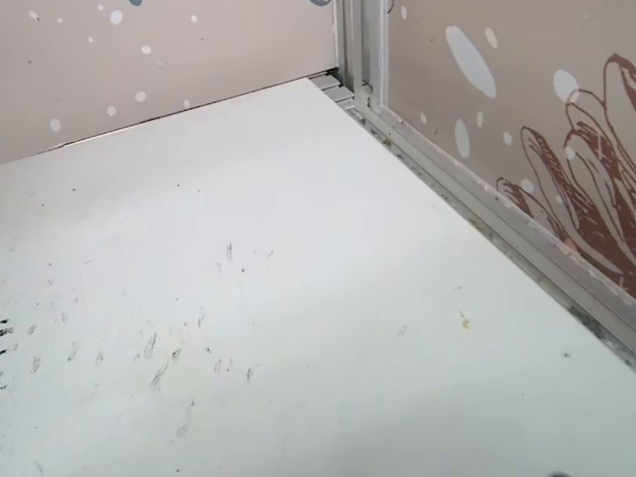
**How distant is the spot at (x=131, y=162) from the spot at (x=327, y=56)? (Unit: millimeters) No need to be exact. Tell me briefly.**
About 230mm, straight-line.

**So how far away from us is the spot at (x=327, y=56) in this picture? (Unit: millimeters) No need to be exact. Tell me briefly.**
530mm or so.

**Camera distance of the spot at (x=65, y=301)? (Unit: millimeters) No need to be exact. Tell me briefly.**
296mm or so.

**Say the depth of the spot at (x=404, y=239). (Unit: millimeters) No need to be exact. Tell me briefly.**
Around 320mm.

